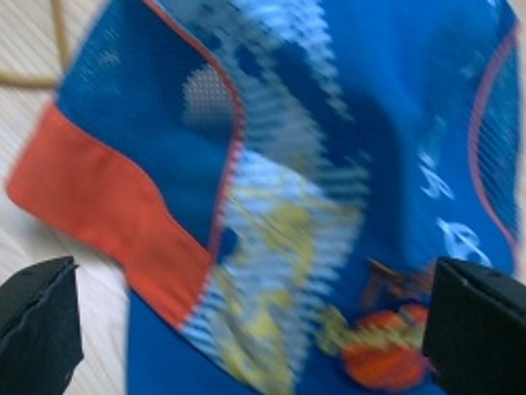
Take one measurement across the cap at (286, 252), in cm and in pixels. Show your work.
Actual size ≈ 14.6 cm
Opposite edges: (106, 252), (514, 252)
Apparent size = 514 − 106 = 408 px
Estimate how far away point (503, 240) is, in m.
0.154
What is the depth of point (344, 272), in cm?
12.3
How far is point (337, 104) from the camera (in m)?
0.114
